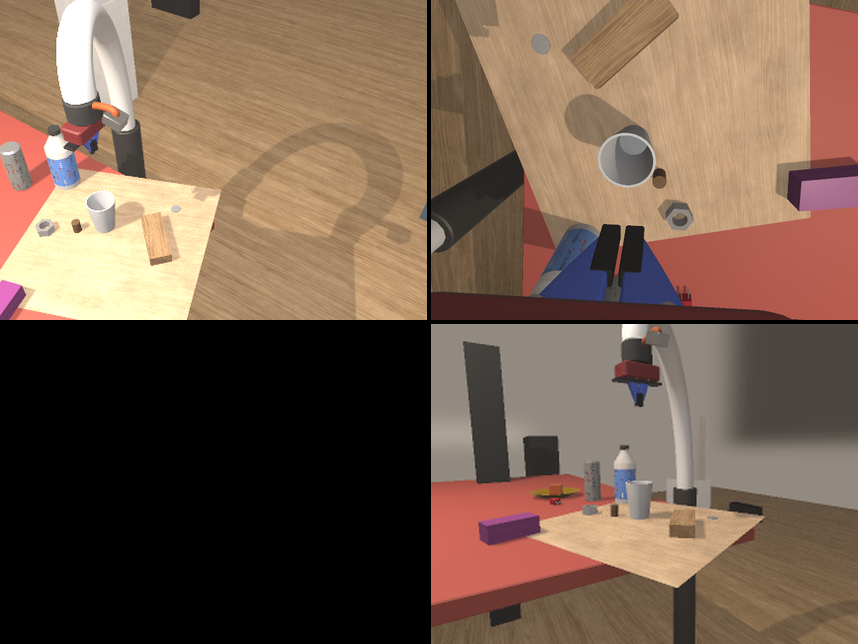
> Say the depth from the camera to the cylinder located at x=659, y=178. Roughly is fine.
approximately 37 cm
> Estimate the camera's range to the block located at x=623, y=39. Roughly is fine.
approximately 32 cm
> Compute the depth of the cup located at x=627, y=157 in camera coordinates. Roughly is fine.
approximately 38 cm
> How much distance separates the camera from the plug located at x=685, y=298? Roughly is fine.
approximately 47 cm
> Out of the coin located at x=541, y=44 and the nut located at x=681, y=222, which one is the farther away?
the nut
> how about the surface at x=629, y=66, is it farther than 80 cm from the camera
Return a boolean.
false
